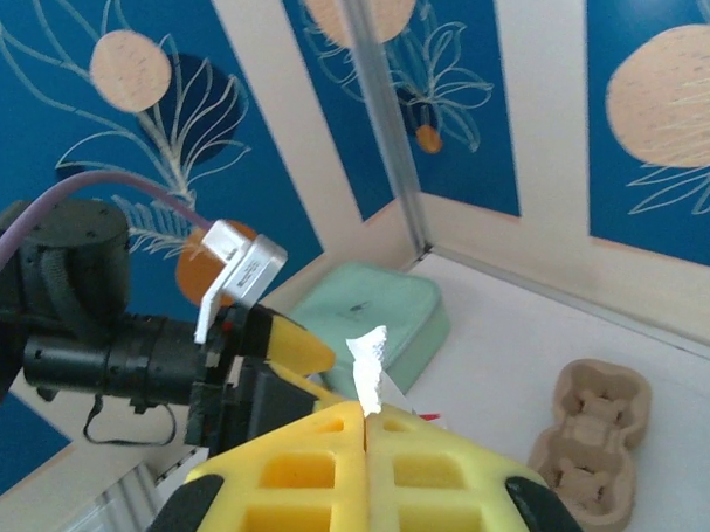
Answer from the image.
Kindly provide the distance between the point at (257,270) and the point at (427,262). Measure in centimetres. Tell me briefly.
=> Straight-line distance, the point at (257,270) to the point at (427,262): 76.0cm.
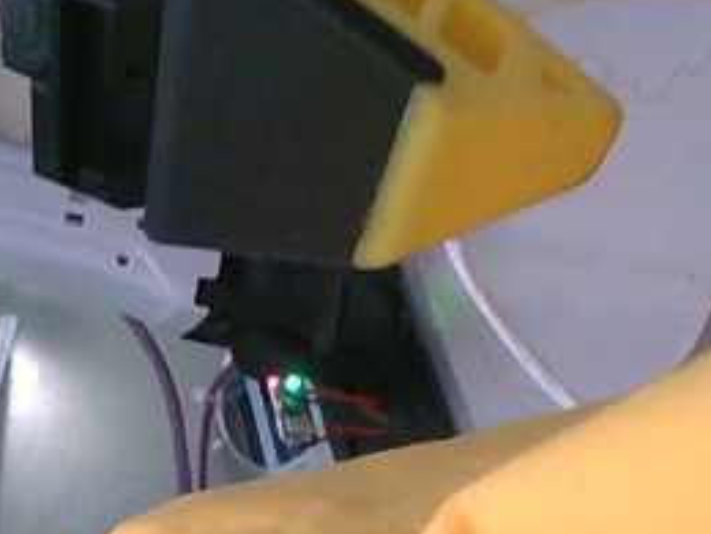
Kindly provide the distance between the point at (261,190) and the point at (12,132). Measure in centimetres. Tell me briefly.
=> Straight-line distance, the point at (261,190) to the point at (12,132): 75.1cm.
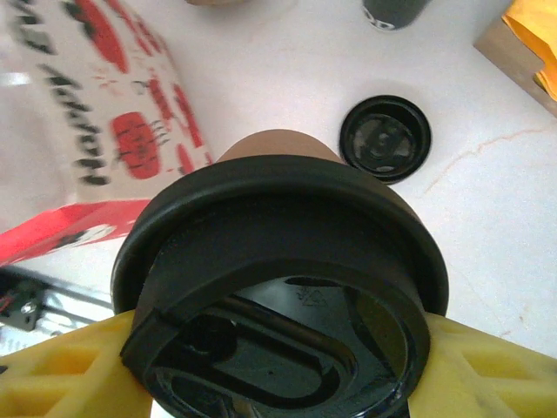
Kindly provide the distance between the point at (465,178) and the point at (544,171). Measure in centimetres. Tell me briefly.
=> Straight-line distance, the point at (465,178) to the point at (544,171): 8.0cm.
